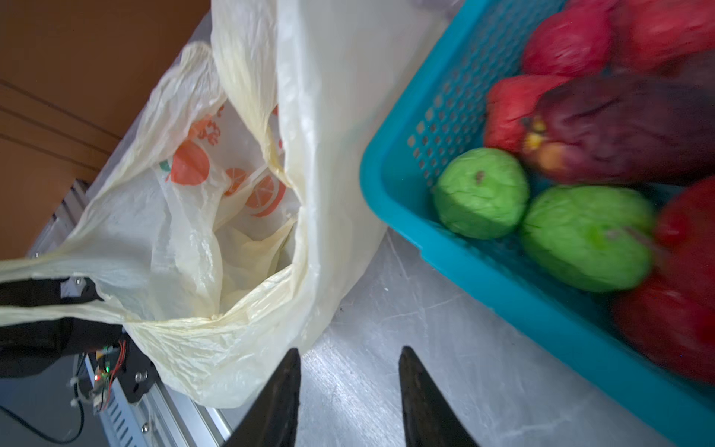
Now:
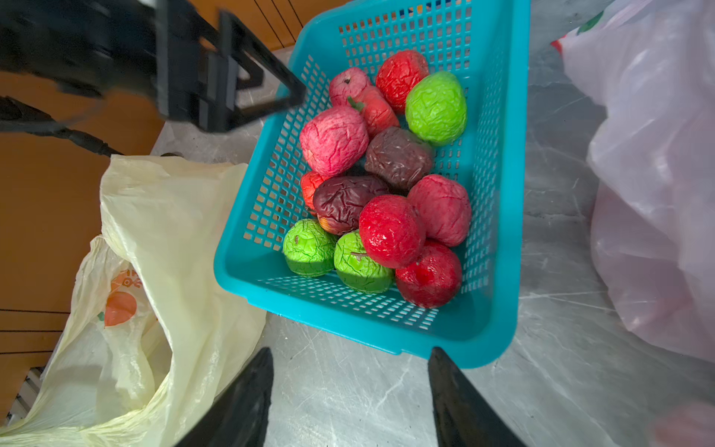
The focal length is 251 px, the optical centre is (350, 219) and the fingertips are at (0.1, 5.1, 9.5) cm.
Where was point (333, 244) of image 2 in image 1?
[529, 203]
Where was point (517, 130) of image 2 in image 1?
out of view
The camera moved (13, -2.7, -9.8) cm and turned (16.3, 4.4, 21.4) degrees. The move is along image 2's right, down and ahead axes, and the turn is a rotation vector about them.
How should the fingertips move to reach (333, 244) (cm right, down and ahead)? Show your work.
In image 1: (529, 203)
Lens distortion: small
With the camera's turn undone = (529, 203) rotated by (-16.3, -4.4, -21.4) degrees = (496, 215)
Shift in x = 496 - 333 = 163 px
Pixels from centre = 496 - 350 = 146 px
Depth = (focal length · move right - pixels from centre · move ahead) / shift = (251 · 13 - 146 · (-9.8)) / 163 = (3263 - (-1430.8)) / 163 = 4693.8 / 163 = 28.8 cm
Right of the camera ≈ -2.0 cm
Down from the camera ≈ 2.6 cm
Offset = (right, down, depth) - fingertips = (-2.0, 2.6, 28.8) - (0.1, 5.1, 9.5) = (-2.1, -2.5, 19.3) cm
If I closed now, would that point be between the fingertips? no
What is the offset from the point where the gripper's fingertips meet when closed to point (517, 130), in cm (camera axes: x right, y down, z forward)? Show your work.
In image 1: out of view, so can't triangulate
Depth ≈ 18.3 cm
Right of the camera ≈ 12.2 cm
Down from the camera ≈ -6.1 cm
Offset = (right, down, depth) - fingertips = (12.2, -6.1, 18.3) - (0.1, 5.1, 9.5) = (12.1, -11.2, 8.8) cm
If I closed now, would that point be between the fingertips? no
